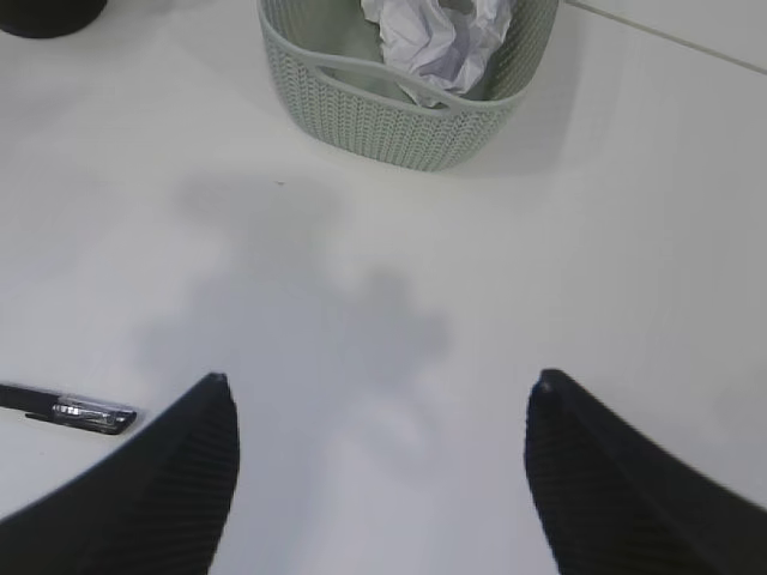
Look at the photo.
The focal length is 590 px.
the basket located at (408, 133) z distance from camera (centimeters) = 32.5
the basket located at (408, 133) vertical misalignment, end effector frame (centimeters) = up by 0.5
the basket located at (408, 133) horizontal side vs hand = right
